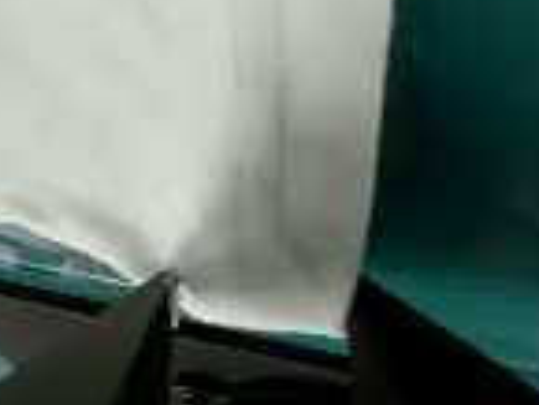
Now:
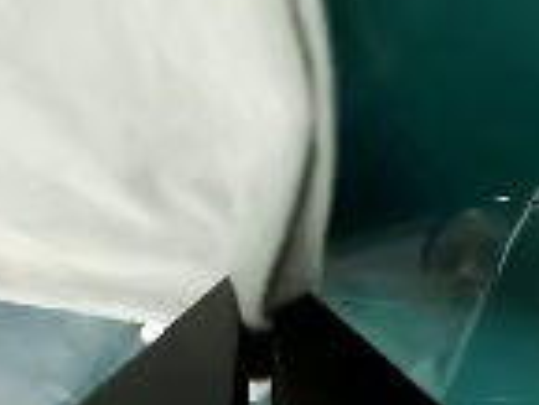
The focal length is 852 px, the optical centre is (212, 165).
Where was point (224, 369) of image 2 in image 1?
on the gripper
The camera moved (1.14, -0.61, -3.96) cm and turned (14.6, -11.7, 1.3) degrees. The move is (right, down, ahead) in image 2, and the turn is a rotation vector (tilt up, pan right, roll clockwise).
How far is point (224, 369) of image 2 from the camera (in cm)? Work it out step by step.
In image 1: it moves with the camera, so can't triangulate
Depth ≈ 12.2 cm
